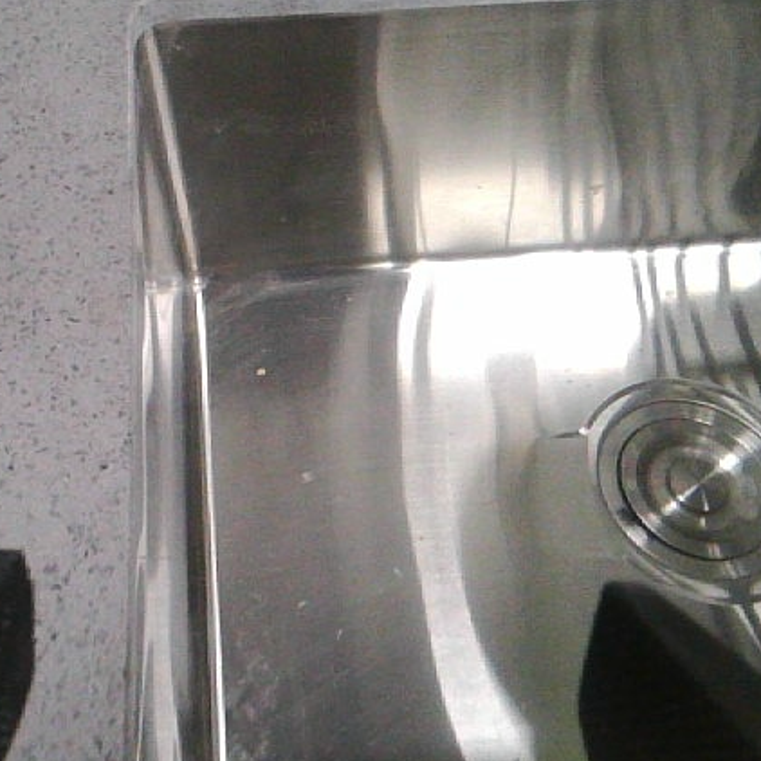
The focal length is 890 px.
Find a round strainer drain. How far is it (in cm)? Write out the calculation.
Position in the image: (700, 487)
Opposite edges: (663, 381), (735, 596)
Size in pixels = sqrt((735 - 663)**2 + (596 - 381)**2) = 227 px
Real size ~ 12.7 cm
Depth = focal length * real size / size in pixels = 890 * 12.7 / 227 = 49.8 cm
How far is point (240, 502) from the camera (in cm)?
47.8
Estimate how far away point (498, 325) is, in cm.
54.5
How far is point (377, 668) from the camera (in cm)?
44.2
